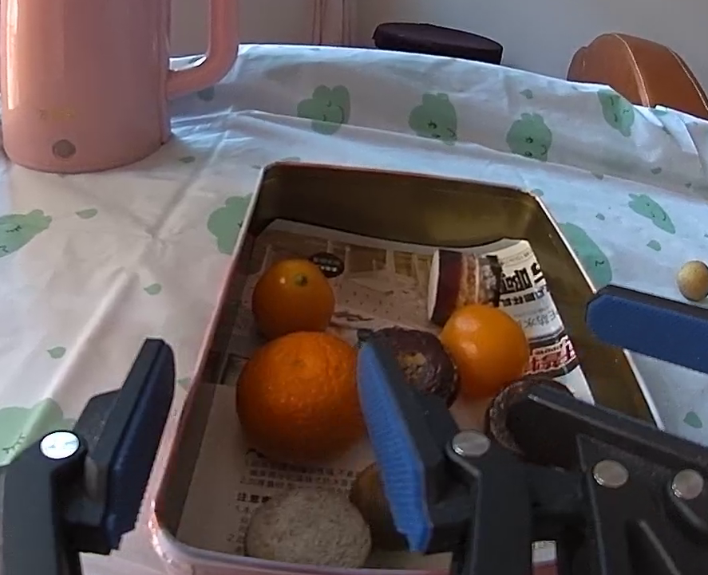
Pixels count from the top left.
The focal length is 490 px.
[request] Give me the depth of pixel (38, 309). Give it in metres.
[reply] Roughly 0.194 m from the viewpoint.
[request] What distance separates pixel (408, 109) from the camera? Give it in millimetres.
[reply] Its depth is about 406 mm.
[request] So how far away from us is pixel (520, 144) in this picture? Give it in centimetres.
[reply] The camera is 41.4 cm from pixel (520, 144).
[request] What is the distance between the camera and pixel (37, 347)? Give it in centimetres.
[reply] 17.6 cm.
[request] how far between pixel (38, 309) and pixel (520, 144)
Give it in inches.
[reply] The distance is about 15.7 in.
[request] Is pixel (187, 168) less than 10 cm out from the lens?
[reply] No.
